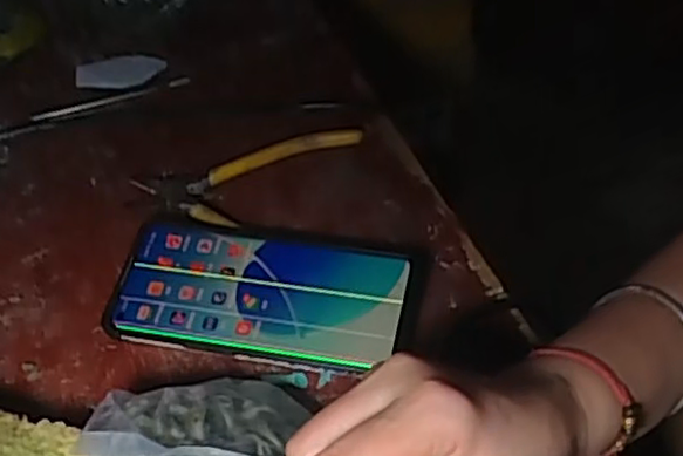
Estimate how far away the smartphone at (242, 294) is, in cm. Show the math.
Edges: (120, 275), (406, 322)
Real size across the line of sight ≈ 15.9 cm
Size in the image = √((406 − 120)² + (322 − 275)²) = 290 px
Focal length ≈ 780 px
Depth = focal length × real size ÷ size in the image = 780 × 15.9 ÷ 290 = 42.8 cm
